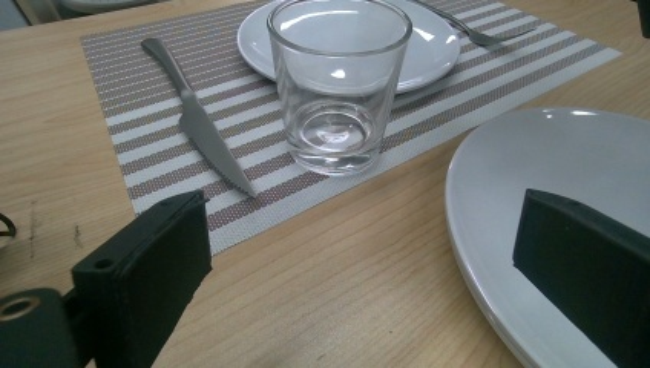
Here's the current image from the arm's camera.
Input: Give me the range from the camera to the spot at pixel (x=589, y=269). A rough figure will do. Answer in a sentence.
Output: The estimated depth of the spot at pixel (x=589, y=269) from the camera is 3 in.
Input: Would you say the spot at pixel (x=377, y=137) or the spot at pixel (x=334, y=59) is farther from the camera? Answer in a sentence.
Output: Ranking the spot at pixel (x=377, y=137) and the spot at pixel (x=334, y=59) by depth, the farther comes out as the spot at pixel (x=377, y=137).
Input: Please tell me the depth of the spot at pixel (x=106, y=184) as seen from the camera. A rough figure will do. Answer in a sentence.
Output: In camera coordinates, the spot at pixel (x=106, y=184) has a depth of 8 in.
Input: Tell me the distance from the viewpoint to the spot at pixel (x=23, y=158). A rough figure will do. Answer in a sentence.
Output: The spot at pixel (x=23, y=158) has a depth from the camera of 8 in.
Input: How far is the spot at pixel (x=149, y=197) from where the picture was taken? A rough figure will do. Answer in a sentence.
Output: From where the picture was taken, the spot at pixel (x=149, y=197) is about 8 in away.
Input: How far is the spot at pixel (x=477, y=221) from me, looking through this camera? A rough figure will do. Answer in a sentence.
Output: The spot at pixel (x=477, y=221) is at a depth of 7 in.
